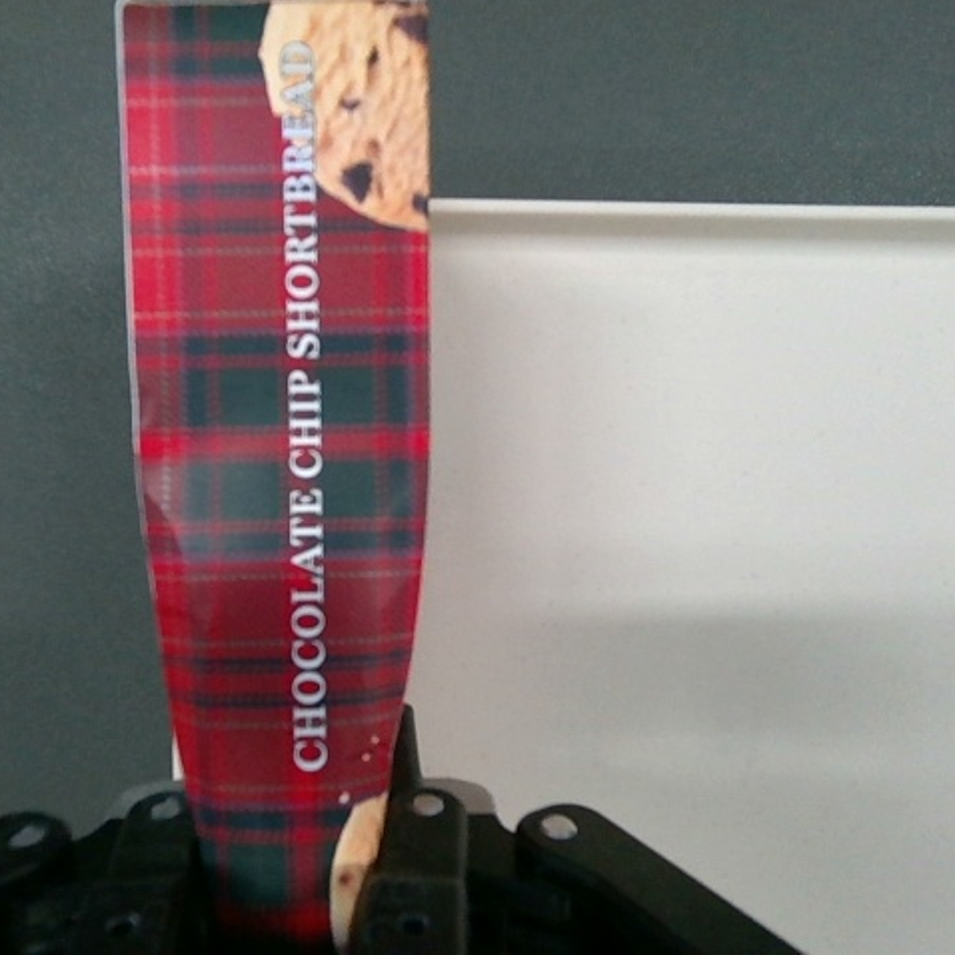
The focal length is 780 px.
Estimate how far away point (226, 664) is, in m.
0.092
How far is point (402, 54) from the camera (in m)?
0.083
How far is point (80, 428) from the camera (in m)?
0.206
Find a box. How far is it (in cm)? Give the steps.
Position in the image: (278, 498)
Endpoints: (136, 473), (428, 473)
Span in the image = 428 − 136 = 292 px
True span ≈ 3.4 cm
Distance = focal length × true span / span in the image = 780 × 3.4 / 292 = 9.1 cm
